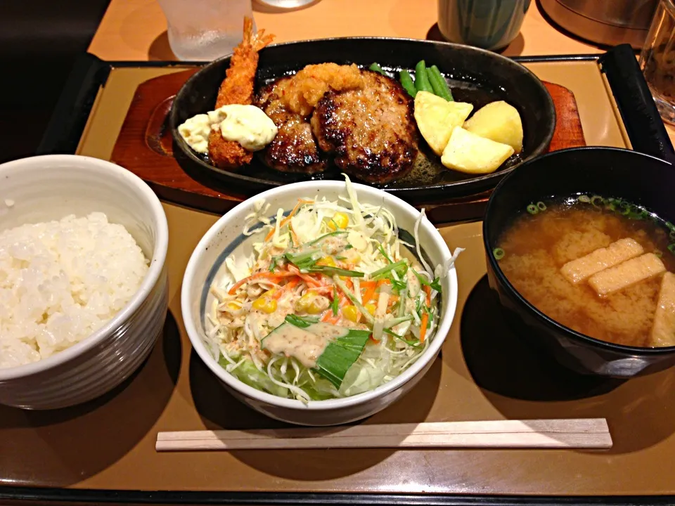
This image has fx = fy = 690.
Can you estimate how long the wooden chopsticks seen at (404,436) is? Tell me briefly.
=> It's 8.1 inches long.
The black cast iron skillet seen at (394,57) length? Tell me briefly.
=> Approximately 9.9 inches.
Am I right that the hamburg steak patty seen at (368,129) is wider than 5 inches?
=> no
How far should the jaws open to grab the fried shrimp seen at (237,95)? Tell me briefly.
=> Approximately 0.9 inches.
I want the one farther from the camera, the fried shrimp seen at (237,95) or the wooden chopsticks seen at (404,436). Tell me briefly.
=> The fried shrimp is the more distant one.
